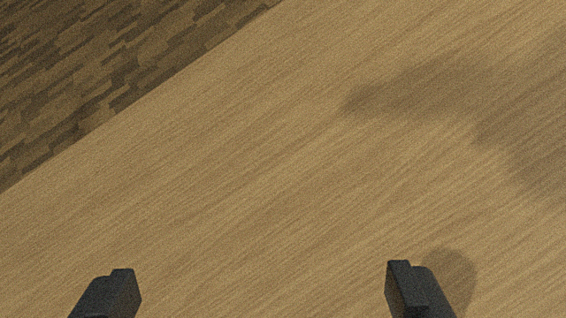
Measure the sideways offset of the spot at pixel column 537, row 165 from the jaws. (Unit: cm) right: 14.1 centimetres
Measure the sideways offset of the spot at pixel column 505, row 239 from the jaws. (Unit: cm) right: 11.7 centimetres
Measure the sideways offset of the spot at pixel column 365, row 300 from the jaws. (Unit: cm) right: 5.0 centimetres
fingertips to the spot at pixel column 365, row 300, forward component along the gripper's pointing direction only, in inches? 1.8 inches
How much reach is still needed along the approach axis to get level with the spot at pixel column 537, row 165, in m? 0.078 metres
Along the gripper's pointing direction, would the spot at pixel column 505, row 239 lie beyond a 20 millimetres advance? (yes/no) yes
